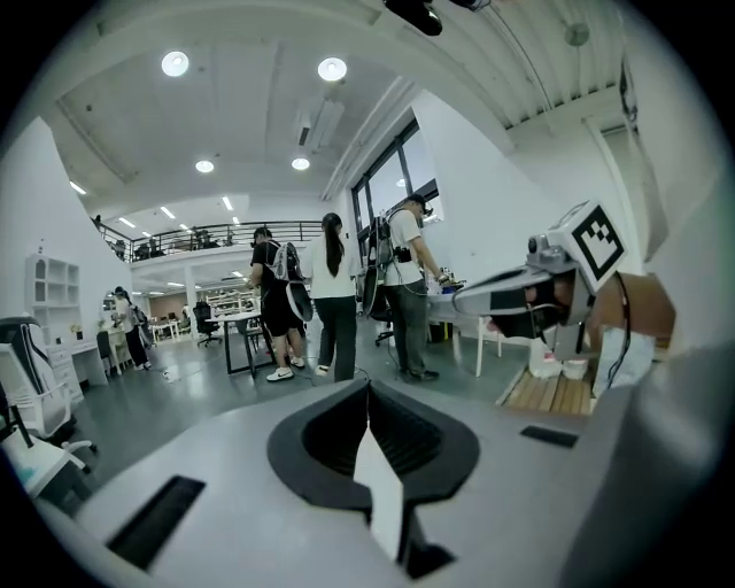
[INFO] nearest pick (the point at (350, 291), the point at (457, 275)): the point at (350, 291)
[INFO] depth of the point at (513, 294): 0.14 metres
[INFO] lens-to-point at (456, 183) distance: 2.34 metres
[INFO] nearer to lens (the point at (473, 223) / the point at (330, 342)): the point at (330, 342)
